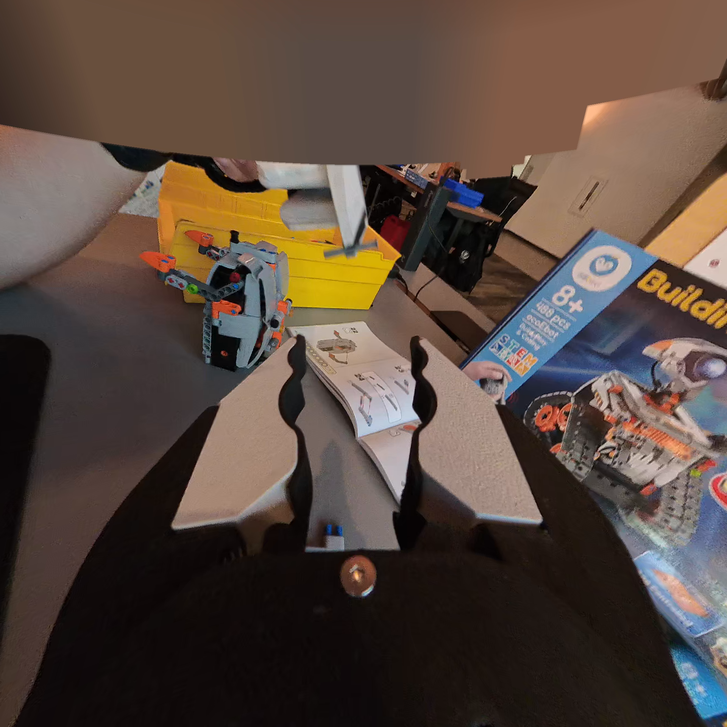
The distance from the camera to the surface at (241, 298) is 0.259 meters.
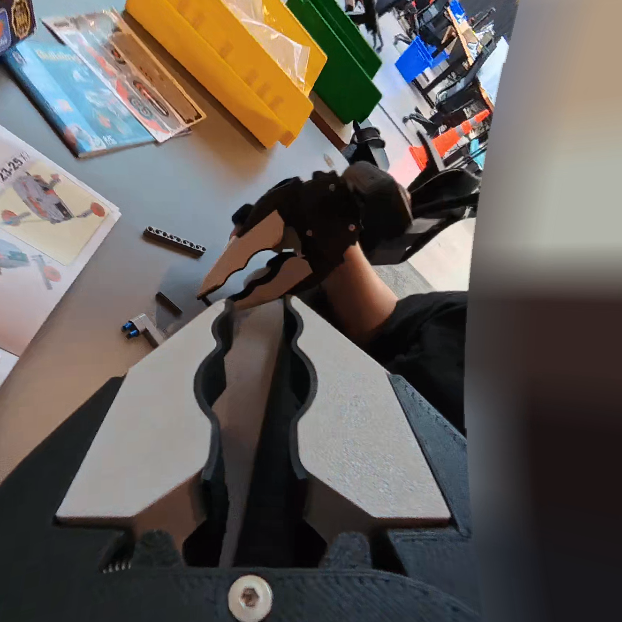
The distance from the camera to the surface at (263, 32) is 0.602 meters.
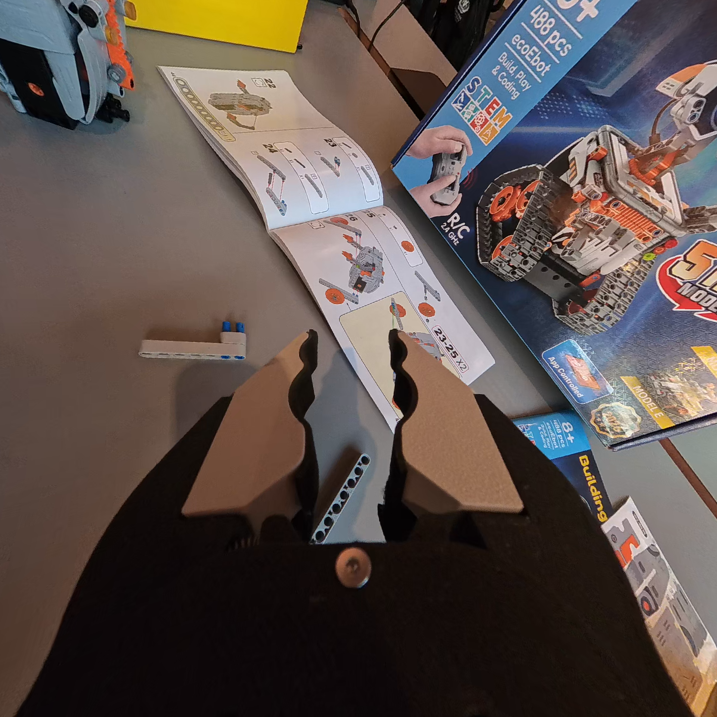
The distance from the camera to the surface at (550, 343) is 0.251 meters.
